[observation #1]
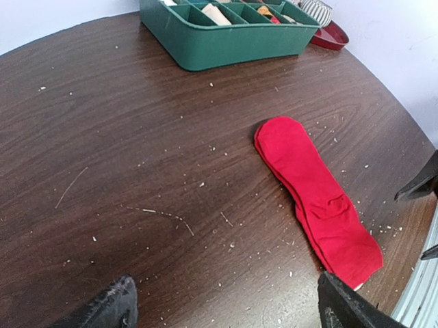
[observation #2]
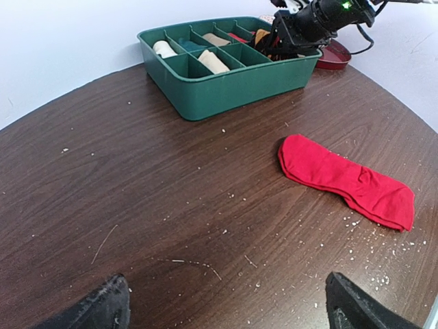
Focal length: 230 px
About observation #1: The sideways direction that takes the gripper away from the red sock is left.
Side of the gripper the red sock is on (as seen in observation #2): right
